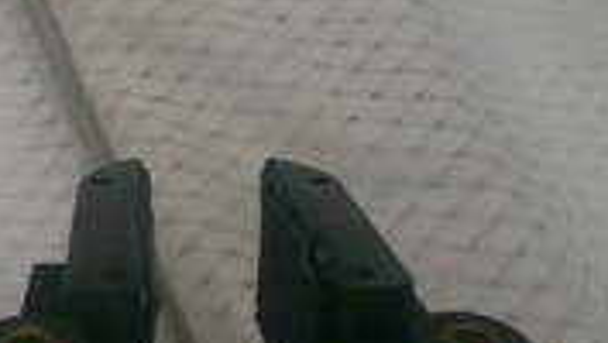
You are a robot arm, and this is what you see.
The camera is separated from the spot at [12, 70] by 165 mm.
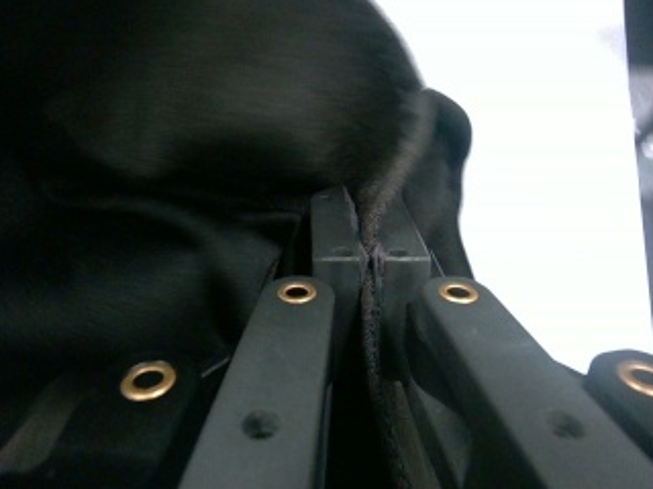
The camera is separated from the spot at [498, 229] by 214 mm.
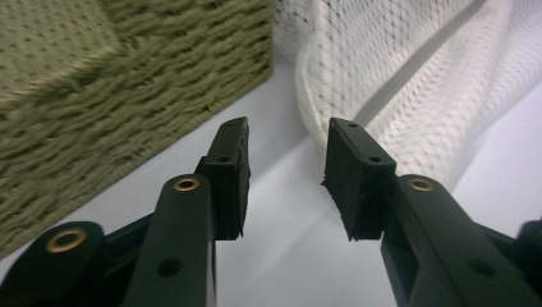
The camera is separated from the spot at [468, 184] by 162 mm.
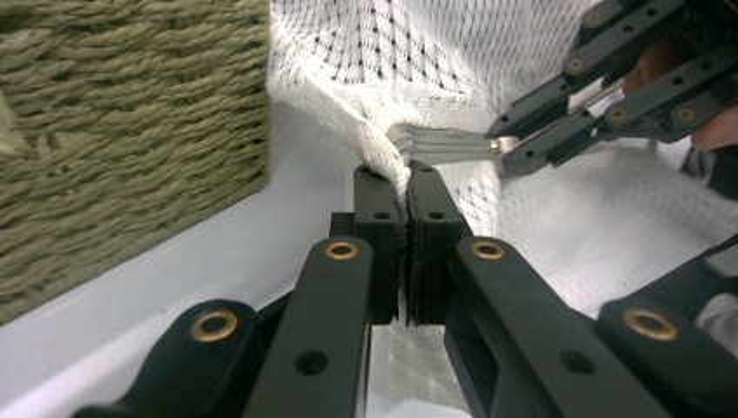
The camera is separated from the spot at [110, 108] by 127 mm.
